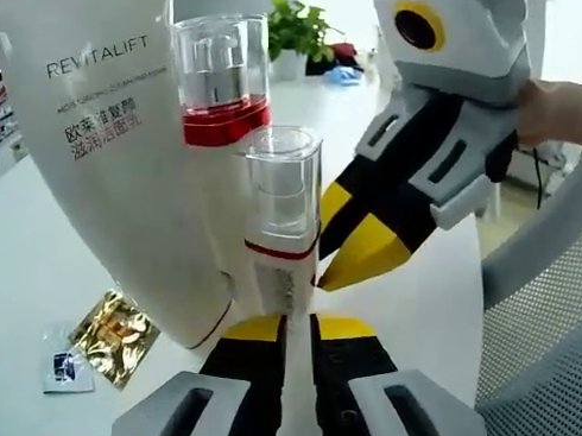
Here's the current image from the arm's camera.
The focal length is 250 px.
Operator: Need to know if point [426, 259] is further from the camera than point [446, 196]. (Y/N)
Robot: Y
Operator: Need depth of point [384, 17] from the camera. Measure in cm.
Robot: 9.0cm
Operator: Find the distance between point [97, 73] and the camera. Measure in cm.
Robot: 4.0cm
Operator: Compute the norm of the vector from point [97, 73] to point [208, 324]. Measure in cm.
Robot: 11.4cm
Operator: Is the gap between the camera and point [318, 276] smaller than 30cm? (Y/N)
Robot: Y
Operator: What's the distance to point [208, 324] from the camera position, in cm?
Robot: 11.2cm
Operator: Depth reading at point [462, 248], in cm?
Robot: 19.8cm
